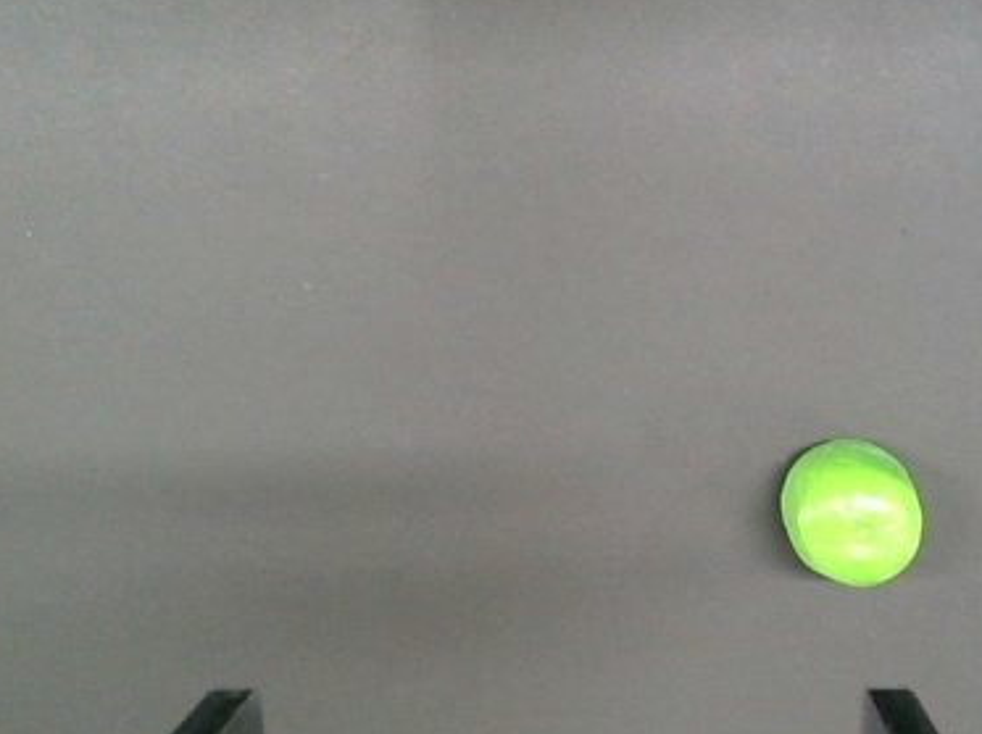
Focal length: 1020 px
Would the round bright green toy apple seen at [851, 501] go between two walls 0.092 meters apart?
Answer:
Yes
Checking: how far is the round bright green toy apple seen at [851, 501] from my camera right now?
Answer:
53.3 centimeters
